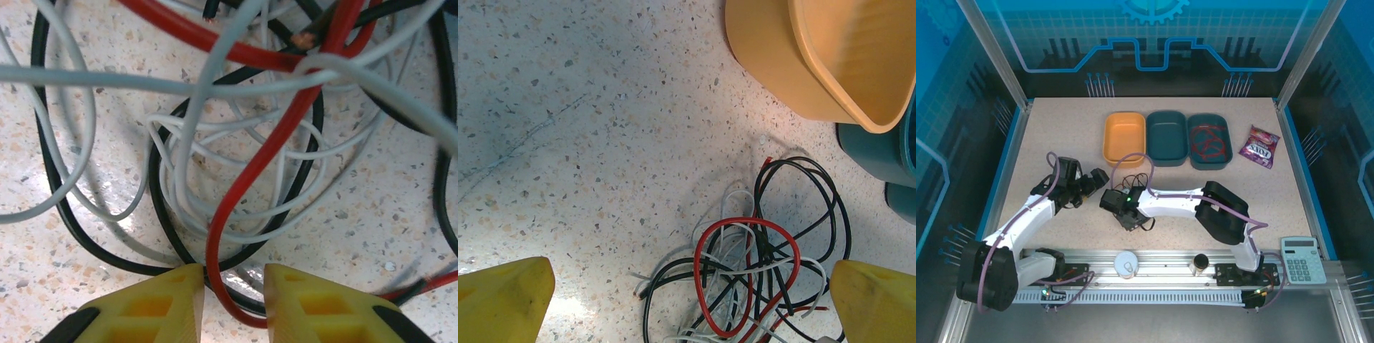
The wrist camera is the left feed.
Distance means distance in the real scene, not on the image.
| the point at (391,240) distance from the point at (22,295) | 134 mm. |
| the point at (395,51)-the point at (400,312) closer to camera | The point at (400,312). |
| camera-to-point at (124,177) distance | 90 mm. |
| viewer distance to the point at (232,266) | 95 mm. |
| the point at (391,240) camera range | 103 mm. |
